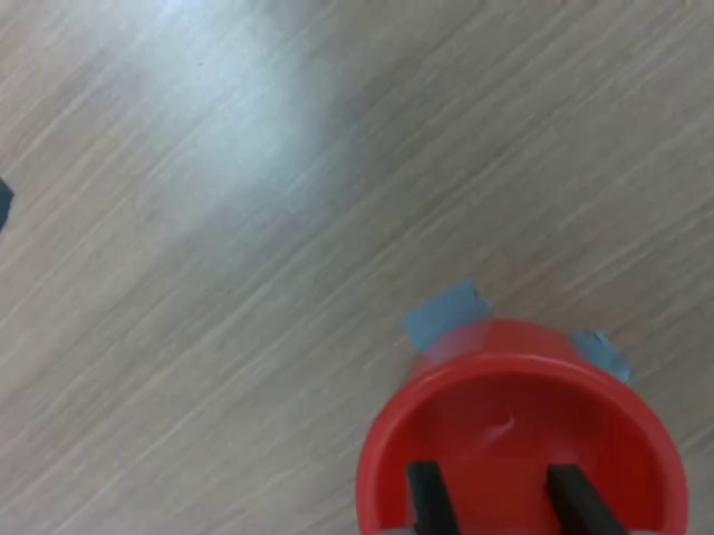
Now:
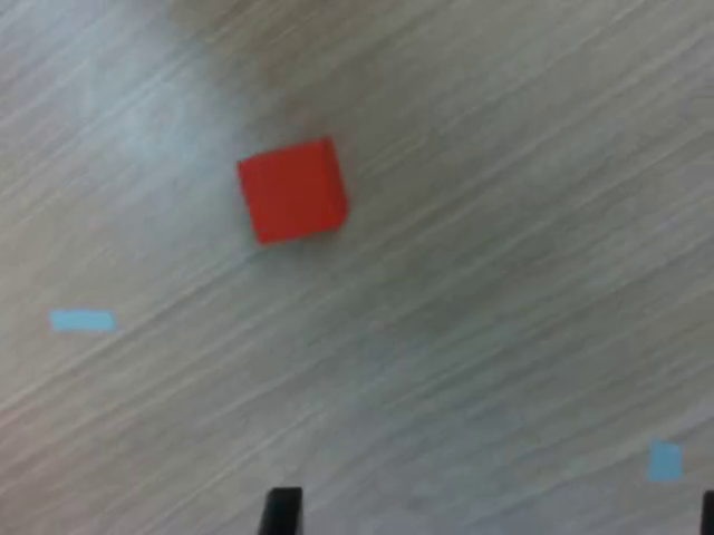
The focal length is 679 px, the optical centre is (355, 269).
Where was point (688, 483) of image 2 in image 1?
out of view
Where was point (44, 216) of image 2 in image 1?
out of view
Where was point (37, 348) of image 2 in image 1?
out of view
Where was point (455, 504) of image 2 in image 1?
out of view
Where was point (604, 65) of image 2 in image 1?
out of view
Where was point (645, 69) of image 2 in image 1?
out of view
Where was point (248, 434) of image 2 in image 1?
out of view
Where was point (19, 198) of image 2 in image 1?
out of view
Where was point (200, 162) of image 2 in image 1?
out of view
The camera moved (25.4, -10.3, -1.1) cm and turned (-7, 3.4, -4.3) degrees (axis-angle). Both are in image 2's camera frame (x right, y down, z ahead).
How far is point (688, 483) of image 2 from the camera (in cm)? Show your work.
Same point in image 1: out of view, so can't triangulate
Depth by eye: about 23.8 cm
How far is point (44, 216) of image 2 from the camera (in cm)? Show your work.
Same point in image 1: out of view, so can't triangulate
Depth by eye: about 23.6 cm
